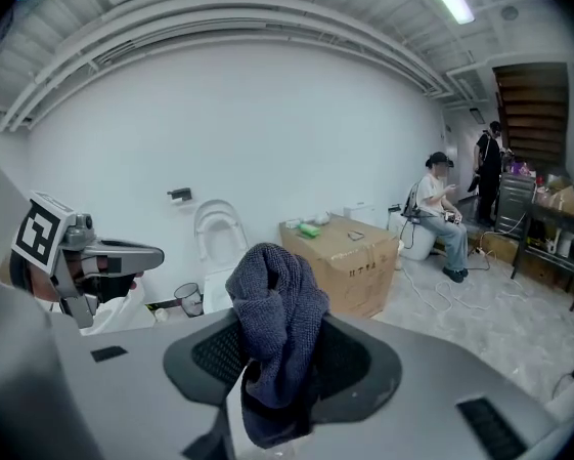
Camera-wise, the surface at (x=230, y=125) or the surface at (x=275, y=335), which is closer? the surface at (x=275, y=335)
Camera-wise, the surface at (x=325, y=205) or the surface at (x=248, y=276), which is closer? the surface at (x=248, y=276)
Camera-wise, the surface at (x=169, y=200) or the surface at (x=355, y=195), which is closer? the surface at (x=169, y=200)
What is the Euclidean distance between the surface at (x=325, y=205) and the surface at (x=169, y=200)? around 142.1 centimeters
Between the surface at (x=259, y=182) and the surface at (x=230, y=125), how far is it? around 53.4 centimeters
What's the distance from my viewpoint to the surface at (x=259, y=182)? around 126.3 centimeters
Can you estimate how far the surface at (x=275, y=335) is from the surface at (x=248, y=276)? around 3.8 centimeters
